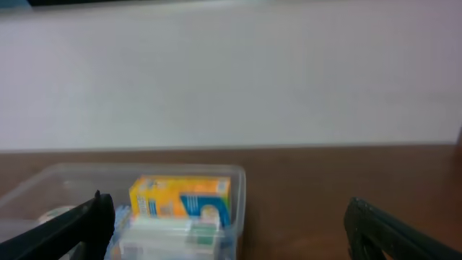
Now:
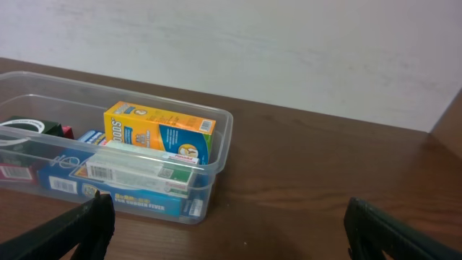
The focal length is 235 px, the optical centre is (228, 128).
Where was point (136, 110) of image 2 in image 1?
[156, 182]
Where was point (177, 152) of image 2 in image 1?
[200, 213]
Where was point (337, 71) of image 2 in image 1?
[340, 103]
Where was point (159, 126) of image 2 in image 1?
[179, 194]
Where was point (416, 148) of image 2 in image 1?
[444, 164]
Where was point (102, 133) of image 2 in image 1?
[129, 207]
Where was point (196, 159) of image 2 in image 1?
[218, 220]
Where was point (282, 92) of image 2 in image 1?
[292, 131]
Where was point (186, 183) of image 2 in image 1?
[212, 250]
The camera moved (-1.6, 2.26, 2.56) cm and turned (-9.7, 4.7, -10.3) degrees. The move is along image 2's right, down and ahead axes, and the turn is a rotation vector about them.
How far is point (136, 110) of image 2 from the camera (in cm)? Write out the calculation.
In image 1: (156, 182)
Lens distortion: small
Without the rotation = (156, 182) rotated by (9.7, -4.7, 10.3) degrees = (131, 127)
Shift in y = 127 - 110 = 17 px
Pixels from centre = 127 - 128 = -1 px
Depth = (focal length × move down - pixels from centre × move ahead) / shift = (235 × 2.26 - (-1) × 2.56) / 17 = (531.1 - (-2.56)) / 17 = 533.66 / 17 = 31.4 cm
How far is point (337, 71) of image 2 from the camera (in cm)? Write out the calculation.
In image 1: (340, 103)
Lens distortion: small
Without the rotation = (340, 103) rotated by (9.7, -4.7, 10.3) degrees = (326, 82)
Shift in x = 326 - 337 = -11 px
Pixels from centre = 326 - 228 = 98 px
Depth = (focal length × move right - pixels from centre × move ahead) / shift = (235 × (-1.6) - 98 × 2.56) / (-11) = (-376 - 250.88) / (-11) = -626.88 / (-11) = 57.0 cm
